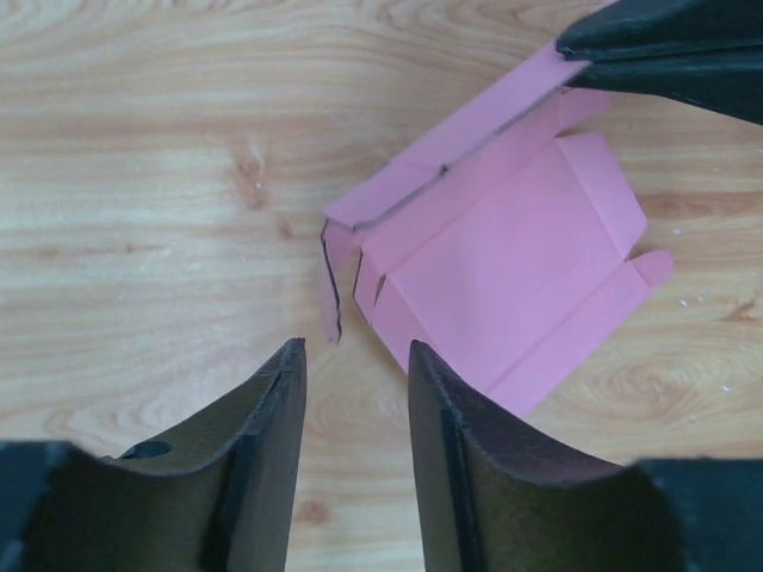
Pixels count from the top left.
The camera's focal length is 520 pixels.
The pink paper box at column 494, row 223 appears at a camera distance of 25.8 centimetres.
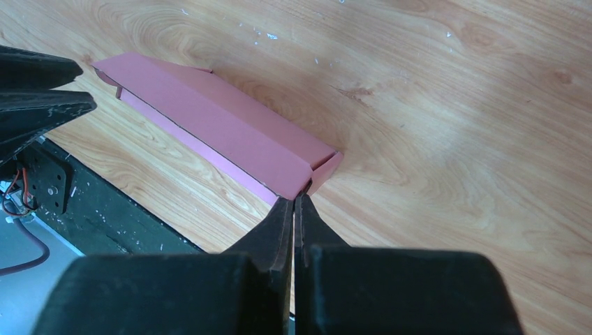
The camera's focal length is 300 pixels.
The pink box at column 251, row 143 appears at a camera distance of 15.3 centimetres.
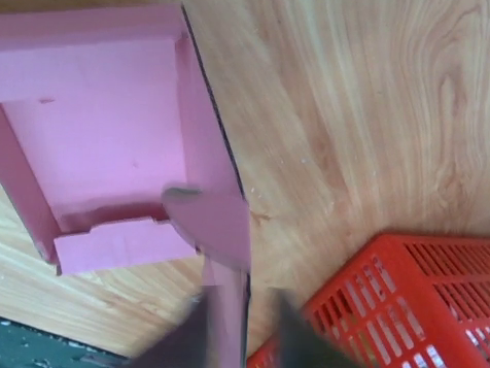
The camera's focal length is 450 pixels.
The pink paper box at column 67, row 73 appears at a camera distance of 15.7 centimetres.
